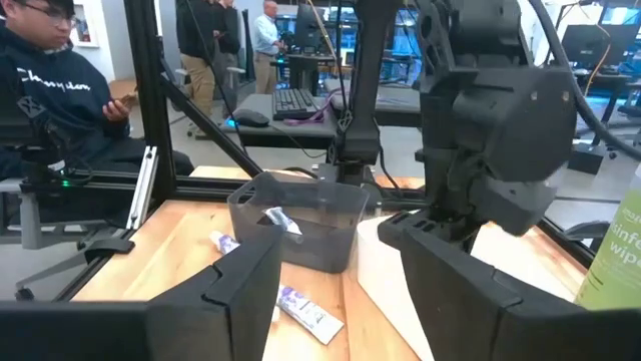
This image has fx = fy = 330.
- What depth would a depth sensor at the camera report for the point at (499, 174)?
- ~22.4 cm
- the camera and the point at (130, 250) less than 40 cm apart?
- No
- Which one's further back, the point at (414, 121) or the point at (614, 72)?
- The point at (614, 72)
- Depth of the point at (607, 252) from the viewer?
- ~34.3 cm
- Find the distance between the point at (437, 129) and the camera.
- ~28.5 cm
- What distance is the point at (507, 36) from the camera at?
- ~27.1 cm
